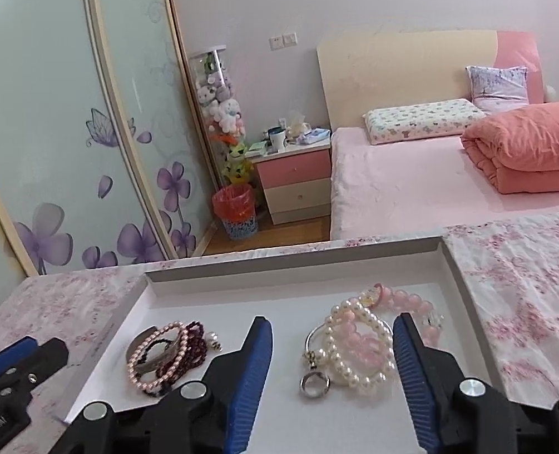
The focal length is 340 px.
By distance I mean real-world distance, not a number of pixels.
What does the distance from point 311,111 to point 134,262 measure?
142.5cm

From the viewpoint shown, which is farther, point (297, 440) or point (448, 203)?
point (448, 203)

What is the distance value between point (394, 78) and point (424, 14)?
0.50 metres

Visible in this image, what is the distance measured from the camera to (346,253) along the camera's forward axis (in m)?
0.32

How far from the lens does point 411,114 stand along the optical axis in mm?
1713

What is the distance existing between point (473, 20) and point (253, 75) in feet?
4.91

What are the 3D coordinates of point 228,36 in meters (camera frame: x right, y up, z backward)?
(-0.374, 1.247, -2.001)

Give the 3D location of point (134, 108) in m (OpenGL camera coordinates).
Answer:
(-0.760, 0.601, -1.585)

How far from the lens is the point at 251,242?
6.811 feet

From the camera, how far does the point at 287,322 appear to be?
0.29 metres

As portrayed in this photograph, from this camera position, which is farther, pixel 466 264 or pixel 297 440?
pixel 466 264

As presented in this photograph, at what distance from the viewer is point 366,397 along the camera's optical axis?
0.20 metres

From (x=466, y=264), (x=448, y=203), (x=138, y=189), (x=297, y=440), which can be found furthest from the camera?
(x=138, y=189)

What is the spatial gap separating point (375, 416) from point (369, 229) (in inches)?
33.75

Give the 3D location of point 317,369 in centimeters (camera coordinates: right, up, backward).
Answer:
(2.6, -10.5, -23.6)

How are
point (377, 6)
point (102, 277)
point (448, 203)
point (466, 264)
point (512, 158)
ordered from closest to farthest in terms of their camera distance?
point (466, 264) < point (102, 277) < point (512, 158) < point (448, 203) < point (377, 6)

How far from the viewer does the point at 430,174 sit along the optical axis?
1233mm

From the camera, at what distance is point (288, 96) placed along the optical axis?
213.4 centimetres

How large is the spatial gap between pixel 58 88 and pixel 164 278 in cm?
122.1

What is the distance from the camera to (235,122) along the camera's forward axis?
6.860 ft

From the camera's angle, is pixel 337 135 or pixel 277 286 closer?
pixel 277 286

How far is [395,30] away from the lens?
181.1 cm

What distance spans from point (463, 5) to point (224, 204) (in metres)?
1.99
